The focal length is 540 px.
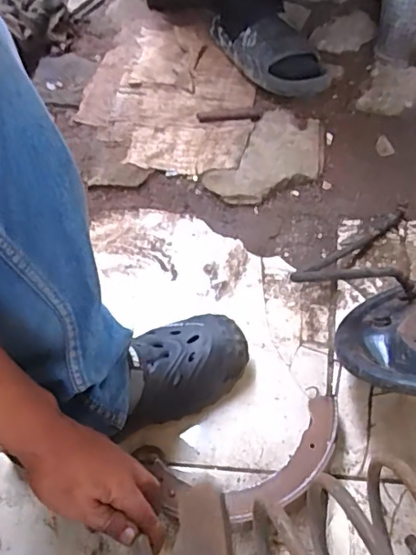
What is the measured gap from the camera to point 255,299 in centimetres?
71.8

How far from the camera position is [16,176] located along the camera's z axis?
39.5cm

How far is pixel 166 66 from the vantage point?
1060 mm

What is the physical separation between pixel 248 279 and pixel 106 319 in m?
0.263

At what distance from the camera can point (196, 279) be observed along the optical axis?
0.751 m

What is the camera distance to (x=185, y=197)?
2.833 feet

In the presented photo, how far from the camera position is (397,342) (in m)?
0.550

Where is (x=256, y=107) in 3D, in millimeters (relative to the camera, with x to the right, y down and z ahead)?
(89, -285, 973)

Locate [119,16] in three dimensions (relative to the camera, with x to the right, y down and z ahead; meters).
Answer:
(-0.172, -0.520, 1.209)

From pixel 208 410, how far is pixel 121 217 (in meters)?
0.362

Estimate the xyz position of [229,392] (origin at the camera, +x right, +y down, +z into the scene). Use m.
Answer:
(0.027, 0.139, 0.631)

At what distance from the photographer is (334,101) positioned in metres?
0.973

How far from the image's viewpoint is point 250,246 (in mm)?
790

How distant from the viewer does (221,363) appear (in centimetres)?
59.8

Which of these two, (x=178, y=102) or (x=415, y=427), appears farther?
(x=178, y=102)

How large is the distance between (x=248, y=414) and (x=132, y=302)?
0.228m

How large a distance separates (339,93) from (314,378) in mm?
579

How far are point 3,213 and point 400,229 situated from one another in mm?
554

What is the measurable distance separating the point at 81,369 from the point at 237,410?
0.217m
